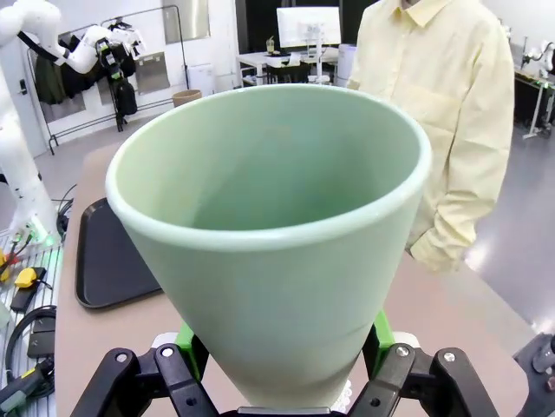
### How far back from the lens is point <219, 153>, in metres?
Approximately 0.117 m.

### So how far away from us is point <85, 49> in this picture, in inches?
Estimated at 30.9 in.

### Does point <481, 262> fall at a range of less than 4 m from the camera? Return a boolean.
true

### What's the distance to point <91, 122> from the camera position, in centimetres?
Looks like 329.4 cm.

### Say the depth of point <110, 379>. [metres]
Somewhere near 0.083 m.

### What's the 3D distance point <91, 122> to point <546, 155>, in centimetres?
Around 542.6 cm, point to point.

